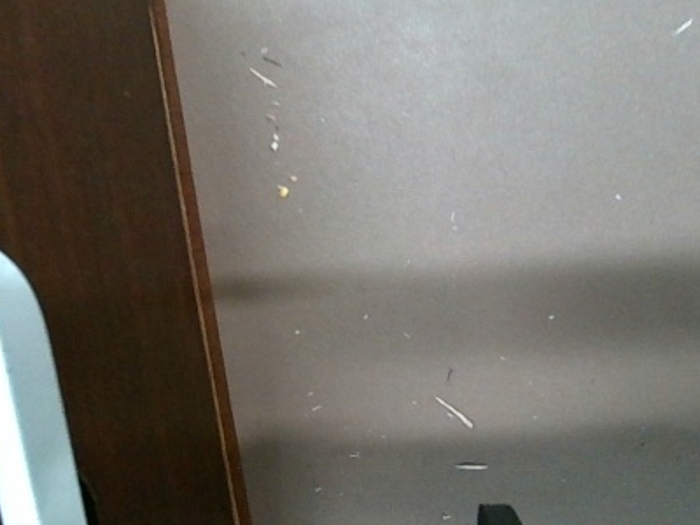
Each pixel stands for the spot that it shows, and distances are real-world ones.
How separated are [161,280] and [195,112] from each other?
0.224ft

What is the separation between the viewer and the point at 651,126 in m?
0.226

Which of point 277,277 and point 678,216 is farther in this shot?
point 277,277

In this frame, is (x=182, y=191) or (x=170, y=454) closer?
(x=170, y=454)

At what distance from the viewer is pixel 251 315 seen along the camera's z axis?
0.267 m

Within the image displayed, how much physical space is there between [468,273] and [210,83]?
0.391 ft

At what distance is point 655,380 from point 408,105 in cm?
12.9

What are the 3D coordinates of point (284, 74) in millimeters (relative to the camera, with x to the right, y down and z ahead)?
(-24, -69, 248)

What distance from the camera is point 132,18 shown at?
23.1cm

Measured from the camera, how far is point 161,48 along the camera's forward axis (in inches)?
9.74

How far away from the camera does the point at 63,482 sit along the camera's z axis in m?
0.115

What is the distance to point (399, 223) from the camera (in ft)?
0.815

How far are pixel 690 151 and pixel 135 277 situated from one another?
0.185 m

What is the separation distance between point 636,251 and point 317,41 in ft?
0.435

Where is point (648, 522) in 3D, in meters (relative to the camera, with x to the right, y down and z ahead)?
(0.108, 0.094, 0.248)

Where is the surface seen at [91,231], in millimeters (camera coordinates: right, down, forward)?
(-75, -9, 195)

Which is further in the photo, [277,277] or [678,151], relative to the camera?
[277,277]

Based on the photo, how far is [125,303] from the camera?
209 mm

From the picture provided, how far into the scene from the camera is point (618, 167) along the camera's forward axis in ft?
0.755

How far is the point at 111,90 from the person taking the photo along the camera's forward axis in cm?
21.2

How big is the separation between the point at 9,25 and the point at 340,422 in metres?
0.178
